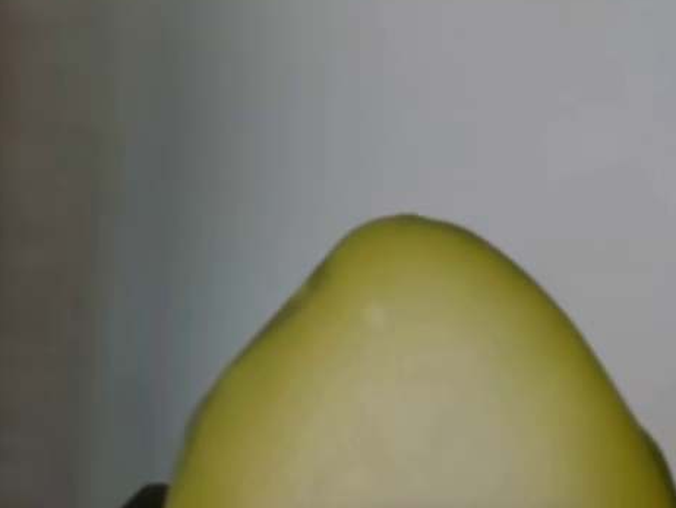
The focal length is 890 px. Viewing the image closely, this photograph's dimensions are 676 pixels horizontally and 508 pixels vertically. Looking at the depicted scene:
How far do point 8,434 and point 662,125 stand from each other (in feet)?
0.66

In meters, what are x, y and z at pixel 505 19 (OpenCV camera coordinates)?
(0.046, -0.064, 0.247)

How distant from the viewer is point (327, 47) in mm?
249

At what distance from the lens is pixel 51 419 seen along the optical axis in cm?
25.5

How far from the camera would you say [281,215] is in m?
0.25

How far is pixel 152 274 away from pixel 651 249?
14.0 cm

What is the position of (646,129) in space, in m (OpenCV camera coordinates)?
(0.085, -0.034, 0.246)

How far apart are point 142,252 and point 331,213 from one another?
0.05 meters

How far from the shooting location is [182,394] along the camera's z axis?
0.25 m

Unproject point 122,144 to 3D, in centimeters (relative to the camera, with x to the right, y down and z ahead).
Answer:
(-5.9, -3.0, 25.1)

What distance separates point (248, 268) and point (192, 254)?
0.052 feet

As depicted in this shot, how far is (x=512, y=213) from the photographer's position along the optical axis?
248 mm

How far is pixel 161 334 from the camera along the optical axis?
25.2cm

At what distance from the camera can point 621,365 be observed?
0.813ft

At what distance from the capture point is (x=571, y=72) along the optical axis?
0.808 feet

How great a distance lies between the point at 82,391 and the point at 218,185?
0.228ft

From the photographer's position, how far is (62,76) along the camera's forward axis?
250mm
